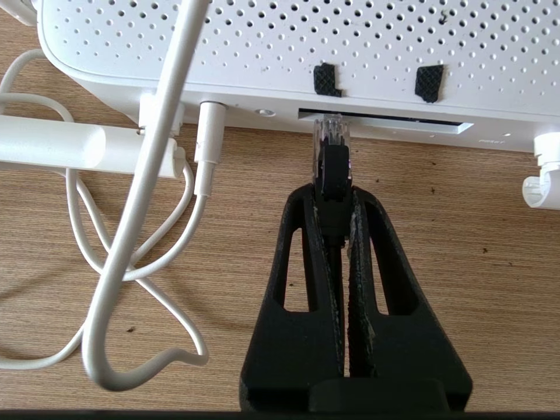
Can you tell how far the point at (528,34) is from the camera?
Roughly 11.0 cm
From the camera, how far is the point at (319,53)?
Roughly 11.2 cm
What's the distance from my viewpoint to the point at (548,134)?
Roughly 11.9 cm
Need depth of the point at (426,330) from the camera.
Roughly 7.7 cm
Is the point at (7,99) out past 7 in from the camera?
No
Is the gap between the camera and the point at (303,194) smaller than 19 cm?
Yes
